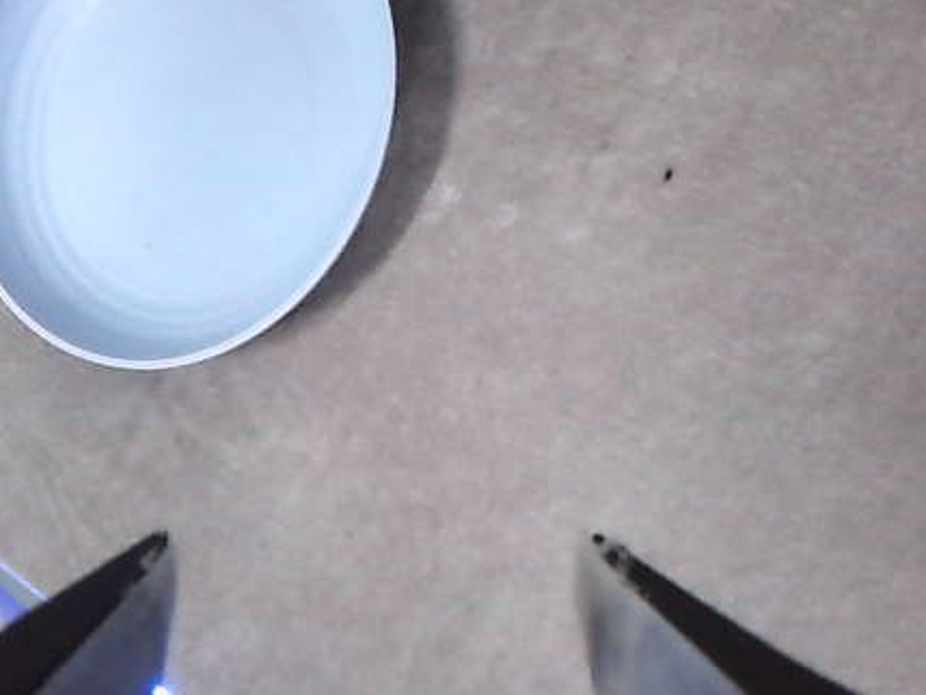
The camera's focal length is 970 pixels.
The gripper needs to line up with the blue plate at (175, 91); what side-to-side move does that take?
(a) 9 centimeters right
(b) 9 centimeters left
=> b
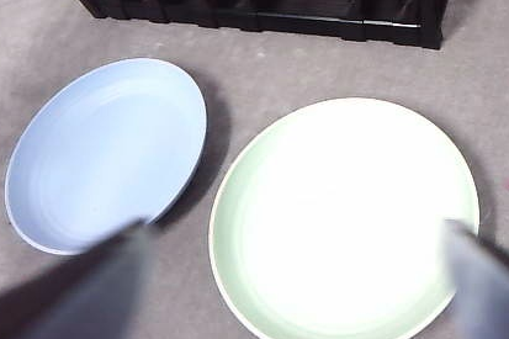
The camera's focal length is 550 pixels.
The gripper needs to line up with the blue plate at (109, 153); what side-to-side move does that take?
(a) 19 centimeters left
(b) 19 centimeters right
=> a
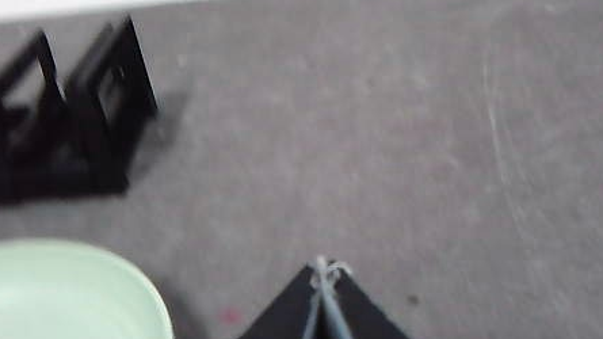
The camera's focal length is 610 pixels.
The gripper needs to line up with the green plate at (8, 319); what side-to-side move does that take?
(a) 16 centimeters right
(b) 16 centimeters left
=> b
